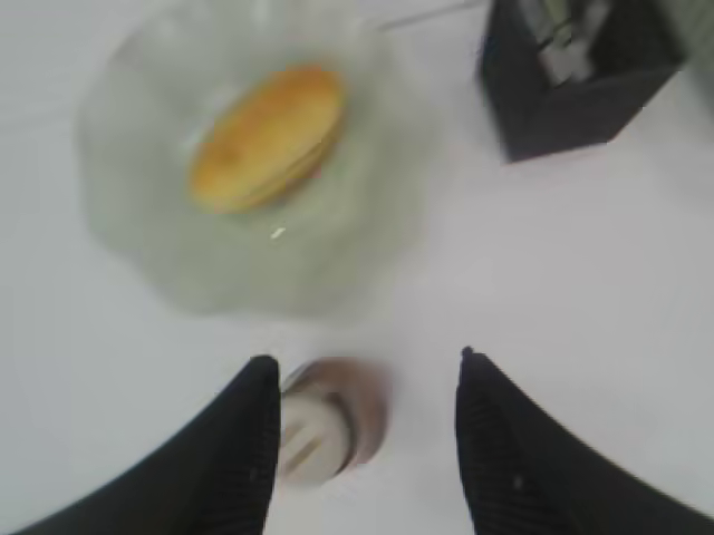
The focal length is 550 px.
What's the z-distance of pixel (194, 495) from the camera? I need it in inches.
2.7
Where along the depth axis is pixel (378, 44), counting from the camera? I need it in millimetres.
339
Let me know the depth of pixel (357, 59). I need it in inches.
13.6
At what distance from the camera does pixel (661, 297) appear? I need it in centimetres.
33.5
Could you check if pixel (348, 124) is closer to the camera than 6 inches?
no
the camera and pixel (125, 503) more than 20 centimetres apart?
no
